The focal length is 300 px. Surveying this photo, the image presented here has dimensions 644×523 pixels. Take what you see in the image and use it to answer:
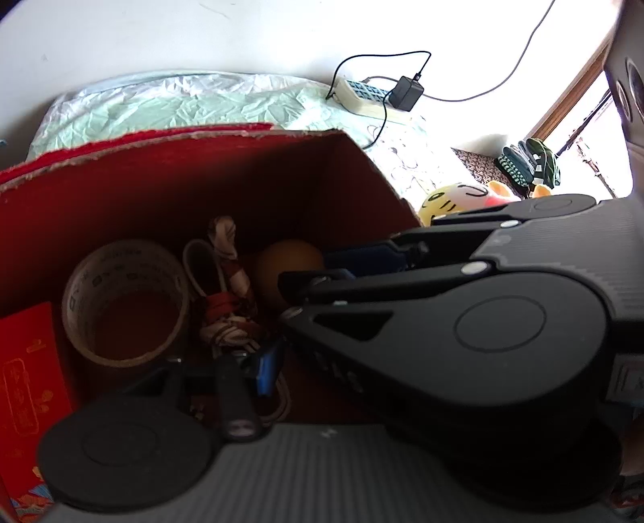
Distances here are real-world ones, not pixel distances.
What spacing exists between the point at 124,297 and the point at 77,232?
0.238ft

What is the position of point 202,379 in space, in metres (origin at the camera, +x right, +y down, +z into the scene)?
(-0.044, 0.038, 0.090)

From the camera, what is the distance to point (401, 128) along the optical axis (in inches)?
20.66

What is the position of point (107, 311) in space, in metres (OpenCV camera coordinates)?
(-0.160, 0.031, 0.167)

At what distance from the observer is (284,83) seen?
44.0cm

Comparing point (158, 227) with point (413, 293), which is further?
point (158, 227)

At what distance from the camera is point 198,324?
0.552ft

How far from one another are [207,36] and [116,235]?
392 millimetres

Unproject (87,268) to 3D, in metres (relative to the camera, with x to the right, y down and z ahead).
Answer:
(-0.144, 0.000, 0.133)

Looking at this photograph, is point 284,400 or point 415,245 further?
point 284,400

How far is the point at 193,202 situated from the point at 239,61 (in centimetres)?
39.4

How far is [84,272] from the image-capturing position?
0.131 m

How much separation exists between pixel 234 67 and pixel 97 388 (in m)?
0.494

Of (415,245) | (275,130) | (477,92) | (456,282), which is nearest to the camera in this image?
(456,282)

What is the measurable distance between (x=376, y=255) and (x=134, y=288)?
17.1 cm

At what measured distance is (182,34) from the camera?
304 mm

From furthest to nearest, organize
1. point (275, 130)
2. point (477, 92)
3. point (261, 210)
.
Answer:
point (477, 92), point (261, 210), point (275, 130)

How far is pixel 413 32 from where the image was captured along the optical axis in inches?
18.43

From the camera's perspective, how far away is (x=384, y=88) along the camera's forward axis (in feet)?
1.815

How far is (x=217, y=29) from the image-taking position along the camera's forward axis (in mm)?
327

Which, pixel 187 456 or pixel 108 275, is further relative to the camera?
pixel 108 275

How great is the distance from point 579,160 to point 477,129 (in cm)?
109.1

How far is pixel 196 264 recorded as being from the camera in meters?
0.179
